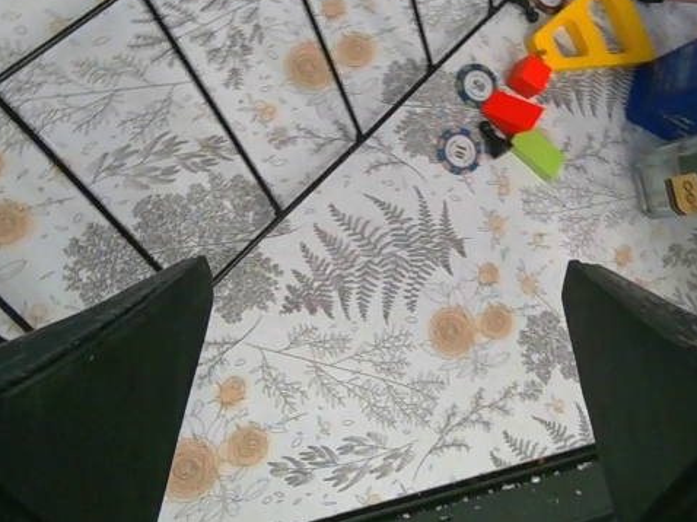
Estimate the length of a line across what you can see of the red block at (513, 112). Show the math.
Physical size ~ 4.6 cm
Endpoints: (492, 93), (531, 129)
Size in the image = sqrt((531 - 492)**2 + (129 - 93)**2) = 53 px
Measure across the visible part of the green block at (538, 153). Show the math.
Physical size ~ 4.6 cm
Endpoints: (520, 135), (557, 172)
Size in the image = sqrt((557 - 520)**2 + (172 - 135)**2) = 52 px
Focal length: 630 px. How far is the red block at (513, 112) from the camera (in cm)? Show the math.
Depth = focal length * physical size / size in the image = 630 * 4.6 / 53 = 54.7 cm
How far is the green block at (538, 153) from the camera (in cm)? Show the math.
Depth = focal length * physical size / size in the image = 630 * 4.6 / 52 = 55.7 cm
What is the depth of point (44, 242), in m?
0.412
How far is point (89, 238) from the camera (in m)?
0.422
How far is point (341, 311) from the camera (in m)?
0.474
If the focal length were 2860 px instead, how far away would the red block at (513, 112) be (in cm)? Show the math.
Depth = focal length * physical size / size in the image = 2860 * 4.6 / 53 = 248.2 cm
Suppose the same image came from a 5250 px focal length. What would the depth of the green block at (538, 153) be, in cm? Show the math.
Depth = focal length * physical size / size in the image = 5250 * 4.6 / 52 = 464.4 cm
